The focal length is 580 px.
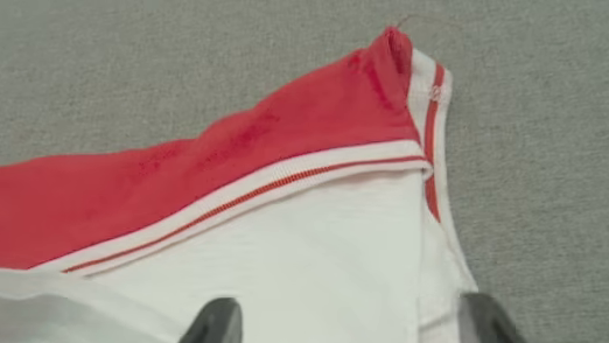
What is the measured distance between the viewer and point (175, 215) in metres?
0.207

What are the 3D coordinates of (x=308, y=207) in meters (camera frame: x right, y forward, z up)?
(0.001, 0.199, -0.013)

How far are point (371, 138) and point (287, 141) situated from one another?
0.031 m

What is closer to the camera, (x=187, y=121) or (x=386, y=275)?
(x=386, y=275)

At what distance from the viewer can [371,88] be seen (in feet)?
0.749

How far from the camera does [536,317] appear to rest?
0.565ft

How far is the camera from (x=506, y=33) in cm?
26.0

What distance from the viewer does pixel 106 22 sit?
330 millimetres

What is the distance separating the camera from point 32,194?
23.0 centimetres

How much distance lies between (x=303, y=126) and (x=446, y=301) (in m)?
0.088

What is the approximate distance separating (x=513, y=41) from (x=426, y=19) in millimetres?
42

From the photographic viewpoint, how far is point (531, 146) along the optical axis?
21.6 cm

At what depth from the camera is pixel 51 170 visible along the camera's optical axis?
0.238 m

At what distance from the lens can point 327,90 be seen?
0.755ft

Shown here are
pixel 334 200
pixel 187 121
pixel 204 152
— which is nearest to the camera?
pixel 334 200

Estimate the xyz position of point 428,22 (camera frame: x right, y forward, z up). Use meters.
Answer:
(0.057, 0.274, 0.067)

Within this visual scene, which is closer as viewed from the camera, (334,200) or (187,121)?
(334,200)

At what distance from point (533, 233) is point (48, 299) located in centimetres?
15.3

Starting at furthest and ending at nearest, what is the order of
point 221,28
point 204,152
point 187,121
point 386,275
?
point 221,28 → point 187,121 → point 204,152 → point 386,275

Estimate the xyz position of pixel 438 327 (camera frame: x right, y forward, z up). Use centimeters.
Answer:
(3.9, 16.4, -4.6)

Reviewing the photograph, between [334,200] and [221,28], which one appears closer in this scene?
[334,200]

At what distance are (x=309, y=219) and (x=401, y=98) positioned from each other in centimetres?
6.2

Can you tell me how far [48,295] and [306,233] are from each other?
0.080 meters
